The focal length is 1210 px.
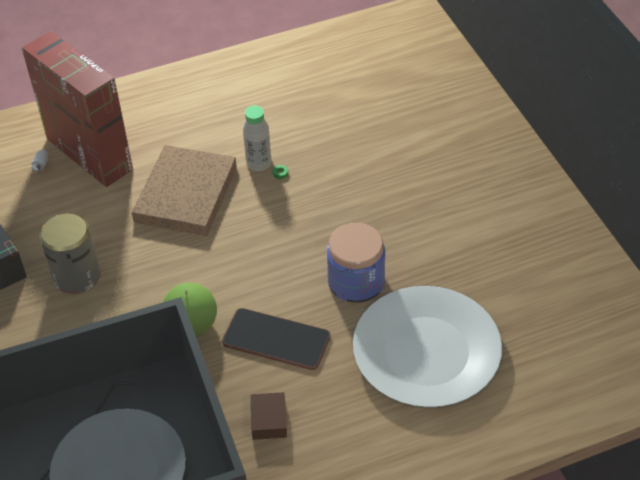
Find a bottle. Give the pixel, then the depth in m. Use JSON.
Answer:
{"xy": [256, 139], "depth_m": 1.964}

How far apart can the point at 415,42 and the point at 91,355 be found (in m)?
0.89

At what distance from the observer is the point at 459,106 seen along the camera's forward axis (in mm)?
2108

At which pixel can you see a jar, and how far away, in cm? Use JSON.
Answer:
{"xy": [356, 262], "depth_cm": 176.2}

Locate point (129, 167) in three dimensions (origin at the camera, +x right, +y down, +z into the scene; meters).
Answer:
(-0.317, -0.121, 2.017)

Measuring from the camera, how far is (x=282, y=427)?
1.66 m

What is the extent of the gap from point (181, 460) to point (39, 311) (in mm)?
365

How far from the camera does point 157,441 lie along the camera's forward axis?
166.9cm

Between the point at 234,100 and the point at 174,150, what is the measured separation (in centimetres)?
17.5

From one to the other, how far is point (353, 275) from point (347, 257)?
2.9 centimetres

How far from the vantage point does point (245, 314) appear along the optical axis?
1.81 m

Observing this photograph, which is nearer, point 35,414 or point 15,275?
point 35,414

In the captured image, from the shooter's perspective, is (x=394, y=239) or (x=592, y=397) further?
(x=394, y=239)

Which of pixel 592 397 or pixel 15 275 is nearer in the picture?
pixel 592 397

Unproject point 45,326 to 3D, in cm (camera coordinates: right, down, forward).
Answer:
(-41.2, 13.0, 182.0)

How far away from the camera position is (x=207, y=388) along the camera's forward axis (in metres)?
1.59

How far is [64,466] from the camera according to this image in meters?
1.64

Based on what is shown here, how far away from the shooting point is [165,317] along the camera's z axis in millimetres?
1700

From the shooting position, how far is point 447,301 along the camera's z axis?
71.30 inches
